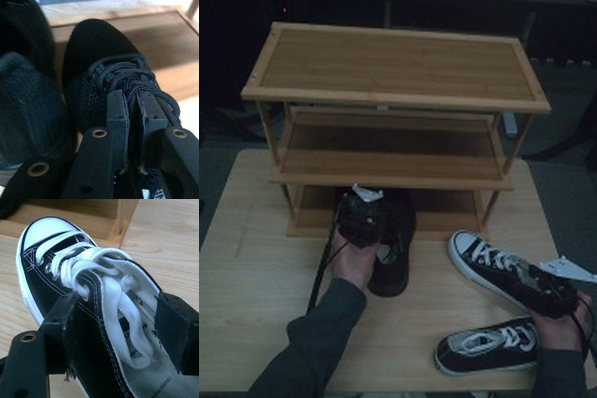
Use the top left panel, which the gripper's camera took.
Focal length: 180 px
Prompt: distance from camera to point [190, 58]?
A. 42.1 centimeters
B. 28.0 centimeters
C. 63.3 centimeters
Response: B

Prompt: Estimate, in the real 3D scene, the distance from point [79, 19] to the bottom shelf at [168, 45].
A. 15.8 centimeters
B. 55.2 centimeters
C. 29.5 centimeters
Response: A

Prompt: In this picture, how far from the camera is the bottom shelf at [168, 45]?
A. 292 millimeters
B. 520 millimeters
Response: A

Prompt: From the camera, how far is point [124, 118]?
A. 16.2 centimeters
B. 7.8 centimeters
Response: B

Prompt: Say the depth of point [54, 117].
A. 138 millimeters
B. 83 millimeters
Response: A

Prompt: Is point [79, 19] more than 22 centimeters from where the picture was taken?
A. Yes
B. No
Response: A

